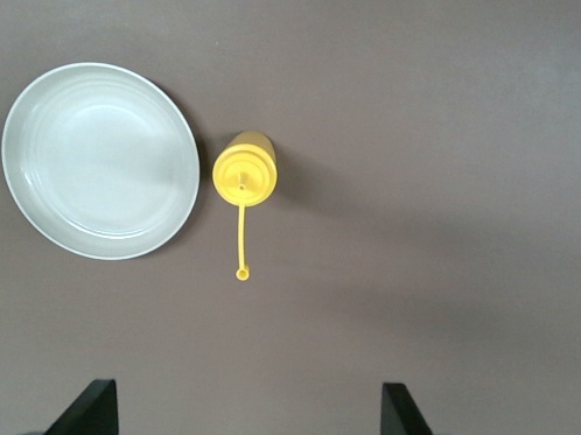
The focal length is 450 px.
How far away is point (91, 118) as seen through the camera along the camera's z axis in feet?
1.50

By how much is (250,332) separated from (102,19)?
366 mm

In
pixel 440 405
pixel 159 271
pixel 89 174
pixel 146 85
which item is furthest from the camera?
pixel 440 405

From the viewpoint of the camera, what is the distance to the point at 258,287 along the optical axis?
51.1 centimetres

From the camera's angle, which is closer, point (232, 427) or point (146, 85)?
point (146, 85)

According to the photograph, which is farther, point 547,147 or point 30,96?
point 547,147

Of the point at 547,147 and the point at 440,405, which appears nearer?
the point at 547,147

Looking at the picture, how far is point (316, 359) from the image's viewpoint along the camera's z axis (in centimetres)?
53.5

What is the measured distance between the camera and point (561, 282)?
51.1 cm

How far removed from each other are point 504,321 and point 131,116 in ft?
1.55

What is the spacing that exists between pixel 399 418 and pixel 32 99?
455 millimetres

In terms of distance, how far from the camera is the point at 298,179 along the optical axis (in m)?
0.48

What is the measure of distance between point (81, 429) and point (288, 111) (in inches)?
15.05

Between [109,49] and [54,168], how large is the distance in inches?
5.33

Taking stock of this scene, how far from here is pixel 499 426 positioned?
0.56 m

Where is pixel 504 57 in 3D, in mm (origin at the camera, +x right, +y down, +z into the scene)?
(211, -158, 450)

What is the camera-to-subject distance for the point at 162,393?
546 millimetres

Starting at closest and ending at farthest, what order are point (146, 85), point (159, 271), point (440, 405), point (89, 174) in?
point (146, 85) → point (89, 174) → point (159, 271) → point (440, 405)

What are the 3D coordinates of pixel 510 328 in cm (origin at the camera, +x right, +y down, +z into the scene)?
(25.7, 13.0, 52.6)

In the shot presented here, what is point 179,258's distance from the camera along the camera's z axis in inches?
19.74

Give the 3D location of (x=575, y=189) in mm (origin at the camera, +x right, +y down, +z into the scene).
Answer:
(304, -30, 484)

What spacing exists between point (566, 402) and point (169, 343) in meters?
0.49

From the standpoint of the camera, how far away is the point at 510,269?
50.6 cm
